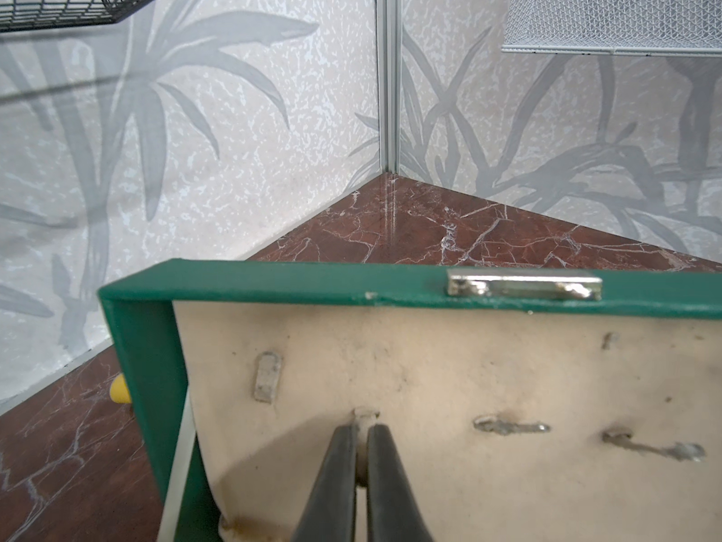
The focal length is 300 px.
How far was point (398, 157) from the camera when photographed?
67.9 centimetres

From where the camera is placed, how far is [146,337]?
9.8 cm

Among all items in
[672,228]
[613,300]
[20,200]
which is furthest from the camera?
[672,228]

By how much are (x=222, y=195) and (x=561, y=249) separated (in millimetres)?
479

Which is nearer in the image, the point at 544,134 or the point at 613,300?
the point at 613,300

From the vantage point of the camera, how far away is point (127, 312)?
0.299ft

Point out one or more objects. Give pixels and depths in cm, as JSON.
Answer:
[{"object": "lid hook", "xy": [366, 414], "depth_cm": 10.7}]

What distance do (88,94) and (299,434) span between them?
0.377 meters

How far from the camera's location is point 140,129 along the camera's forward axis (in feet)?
1.109

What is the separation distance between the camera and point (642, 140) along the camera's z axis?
1.378 ft

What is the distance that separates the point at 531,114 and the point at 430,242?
265mm

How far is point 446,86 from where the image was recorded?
21.61 inches

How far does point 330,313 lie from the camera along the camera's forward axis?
0.323 ft

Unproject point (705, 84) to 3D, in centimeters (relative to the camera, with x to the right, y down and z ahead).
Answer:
(41.2, -20.9, 36.2)

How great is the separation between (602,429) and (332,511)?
0.286 feet

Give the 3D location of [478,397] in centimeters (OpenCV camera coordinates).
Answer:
(3.8, 3.8, 9.8)

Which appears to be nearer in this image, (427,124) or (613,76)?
(613,76)

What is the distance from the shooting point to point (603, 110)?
43.0cm
